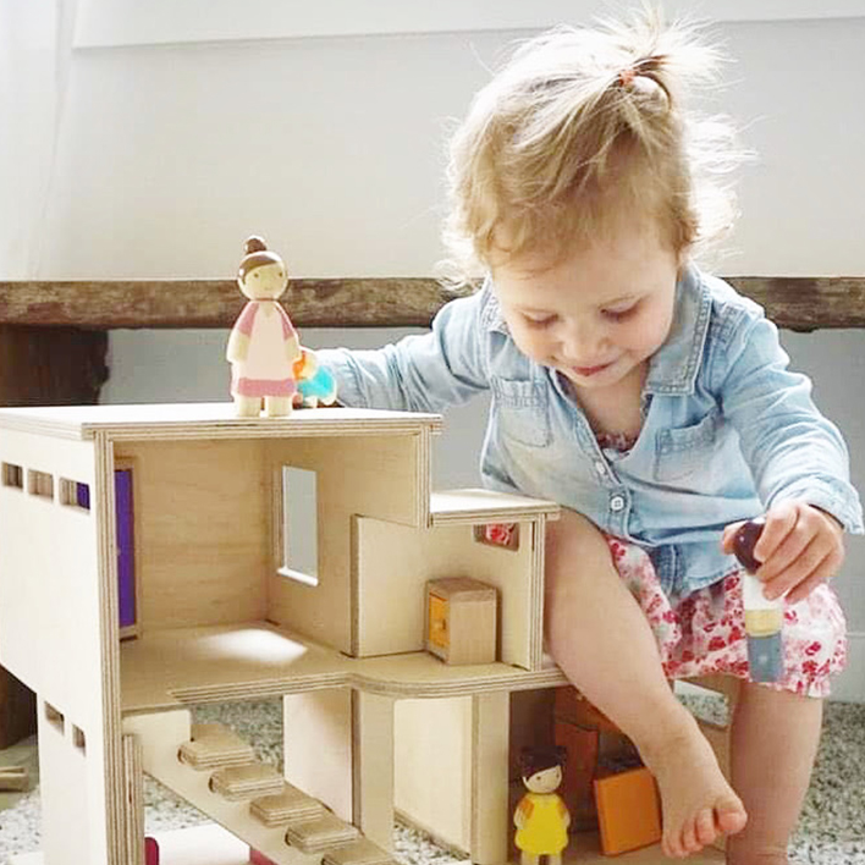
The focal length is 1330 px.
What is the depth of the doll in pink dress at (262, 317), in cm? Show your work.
Edge pixels: (259, 236), (259, 416)
Real size ≈ 10.9 cm
Size in the image = 416 − 236 = 180 px
Distance = focal length × real size ÷ size in the image = 1330 × 10.9 ÷ 180 = 80.5 cm
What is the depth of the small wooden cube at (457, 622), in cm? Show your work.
Edge pixels: (462, 578), (462, 666)
Real size ≈ 6.1 cm
Size in the image = 666 − 578 = 88 px
Distance = focal length × real size ÷ size in the image = 1330 × 6.1 ÷ 88 = 92.2 cm
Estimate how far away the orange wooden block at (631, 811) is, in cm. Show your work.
Edge pixels: (628, 768), (628, 854)
Real size ≈ 6.4 cm
Size in the image = 854 − 768 = 86 px
Distance = focal length × real size ÷ size in the image = 1330 × 6.4 ÷ 86 = 99.0 cm
